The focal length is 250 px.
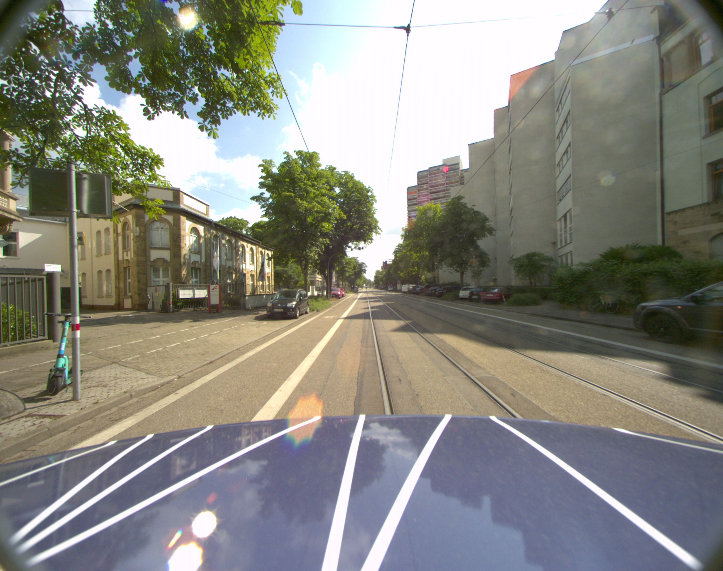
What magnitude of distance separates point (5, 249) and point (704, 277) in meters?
46.4

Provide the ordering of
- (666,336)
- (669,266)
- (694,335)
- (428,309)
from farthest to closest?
(428,309)
(669,266)
(666,336)
(694,335)

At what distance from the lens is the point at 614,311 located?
38.1ft

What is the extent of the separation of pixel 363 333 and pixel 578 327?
816cm

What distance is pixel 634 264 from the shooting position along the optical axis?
12126 millimetres

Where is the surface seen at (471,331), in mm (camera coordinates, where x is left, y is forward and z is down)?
(-3915, 9140, 1541)

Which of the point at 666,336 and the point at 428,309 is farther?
the point at 428,309

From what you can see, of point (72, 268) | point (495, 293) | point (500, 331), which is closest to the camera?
point (500, 331)

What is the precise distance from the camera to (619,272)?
11.4 meters

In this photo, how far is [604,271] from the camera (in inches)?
473

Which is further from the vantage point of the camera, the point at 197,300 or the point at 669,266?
the point at 197,300

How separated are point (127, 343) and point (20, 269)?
28905mm

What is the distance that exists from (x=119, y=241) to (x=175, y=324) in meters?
14.5

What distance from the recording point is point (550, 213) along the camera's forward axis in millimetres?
27803

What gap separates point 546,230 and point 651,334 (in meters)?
26.0

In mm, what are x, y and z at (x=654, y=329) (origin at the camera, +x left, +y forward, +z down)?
(-7571, 6587, 1081)

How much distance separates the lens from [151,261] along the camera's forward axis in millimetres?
19210

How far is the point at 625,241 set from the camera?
19860mm

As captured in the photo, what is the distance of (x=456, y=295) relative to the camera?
28955mm

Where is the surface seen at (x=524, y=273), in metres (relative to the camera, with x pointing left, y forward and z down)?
(-16.26, 25.52, -1.51)

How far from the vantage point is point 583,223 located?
68.8ft

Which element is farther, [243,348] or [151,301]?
[151,301]

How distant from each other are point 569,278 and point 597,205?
1179 centimetres
